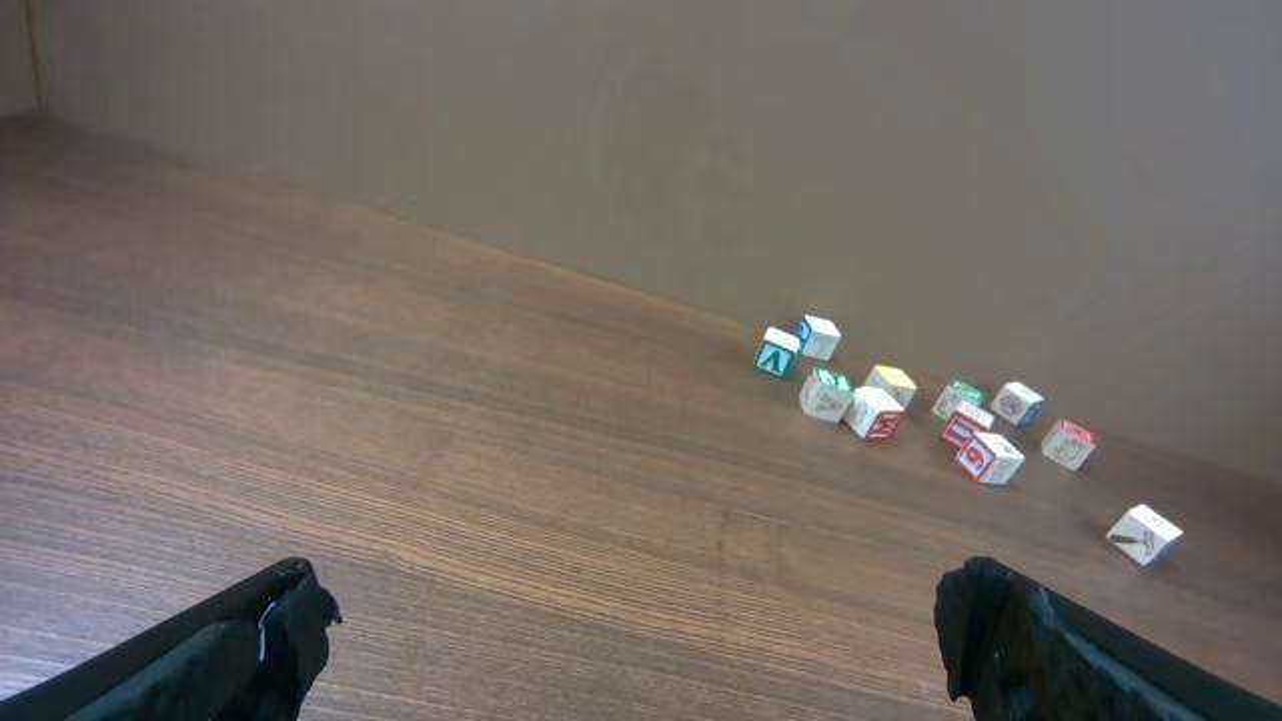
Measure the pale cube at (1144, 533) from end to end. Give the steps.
True size ≈ 3.8 cm
Edge pixels: (1128, 553), (1160, 515)
Size in the image = √((1160 − 1128)² + (553 − 515)²) = 50 px
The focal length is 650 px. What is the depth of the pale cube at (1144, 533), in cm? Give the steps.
Distance = focal length × true size ÷ size in the image = 650 × 3.8 ÷ 50 = 49.4 cm
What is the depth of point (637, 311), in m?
0.595
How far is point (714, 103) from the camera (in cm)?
55.4
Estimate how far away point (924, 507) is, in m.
0.464
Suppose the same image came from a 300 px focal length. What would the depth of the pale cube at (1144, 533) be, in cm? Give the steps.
Distance = focal length × true size ÷ size in the image = 300 × 3.8 ÷ 50 = 22.8 cm
